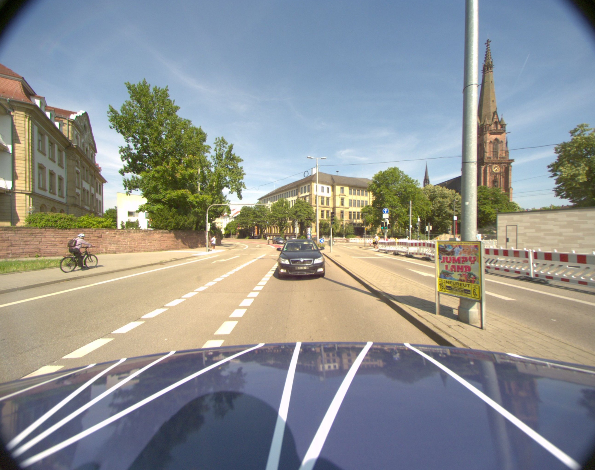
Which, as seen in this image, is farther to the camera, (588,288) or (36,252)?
(36,252)

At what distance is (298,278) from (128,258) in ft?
51.0

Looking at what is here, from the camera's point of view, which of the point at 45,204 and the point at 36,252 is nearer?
the point at 36,252

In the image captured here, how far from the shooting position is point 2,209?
21670mm

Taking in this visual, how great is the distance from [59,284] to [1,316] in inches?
145

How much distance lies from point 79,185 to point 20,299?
41.5 meters

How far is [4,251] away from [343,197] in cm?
7026

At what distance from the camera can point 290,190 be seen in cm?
7978

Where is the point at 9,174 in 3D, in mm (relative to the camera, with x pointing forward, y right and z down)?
(21982, -29699, -6197)

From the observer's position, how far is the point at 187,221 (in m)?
24.6

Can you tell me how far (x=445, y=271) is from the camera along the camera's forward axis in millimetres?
3332

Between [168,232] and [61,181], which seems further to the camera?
[61,181]

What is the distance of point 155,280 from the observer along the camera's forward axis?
8.74 metres

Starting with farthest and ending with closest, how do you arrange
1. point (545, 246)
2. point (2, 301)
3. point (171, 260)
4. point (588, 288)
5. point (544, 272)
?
1. point (171, 260)
2. point (545, 246)
3. point (544, 272)
4. point (2, 301)
5. point (588, 288)

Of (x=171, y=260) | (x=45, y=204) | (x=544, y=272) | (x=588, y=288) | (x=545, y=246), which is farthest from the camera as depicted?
(x=45, y=204)

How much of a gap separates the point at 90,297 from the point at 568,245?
19877 mm

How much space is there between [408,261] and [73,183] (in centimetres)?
4672

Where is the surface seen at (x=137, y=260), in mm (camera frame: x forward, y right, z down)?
(14873, -11294, 1814)

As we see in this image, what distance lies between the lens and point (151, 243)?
21.8m

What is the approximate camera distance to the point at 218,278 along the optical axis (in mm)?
8866

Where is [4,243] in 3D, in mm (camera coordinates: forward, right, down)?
(14258, -19678, 584)

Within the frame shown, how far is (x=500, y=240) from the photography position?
478 inches

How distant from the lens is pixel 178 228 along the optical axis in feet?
80.3
